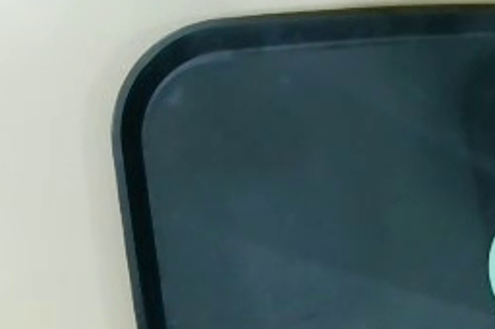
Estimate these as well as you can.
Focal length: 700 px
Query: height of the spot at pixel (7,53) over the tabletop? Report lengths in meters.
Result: 0.000 meters
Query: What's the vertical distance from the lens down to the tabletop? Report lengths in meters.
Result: 0.344 meters
